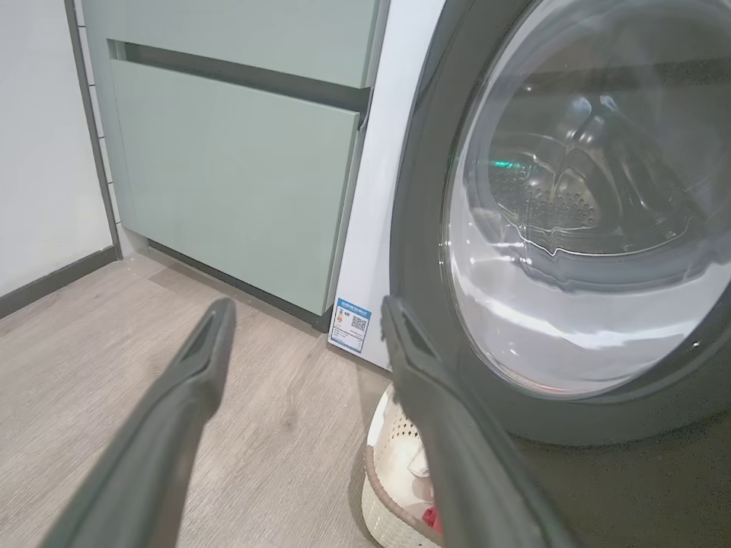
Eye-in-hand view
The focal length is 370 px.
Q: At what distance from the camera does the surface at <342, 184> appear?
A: 0.574 m
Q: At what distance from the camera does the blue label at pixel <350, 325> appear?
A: 0.720 m
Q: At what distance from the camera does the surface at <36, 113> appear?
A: 0.611 m
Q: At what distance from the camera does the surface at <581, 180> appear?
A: 0.473 m
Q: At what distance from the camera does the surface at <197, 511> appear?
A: 0.503 m
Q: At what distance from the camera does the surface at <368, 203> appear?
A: 0.572 m
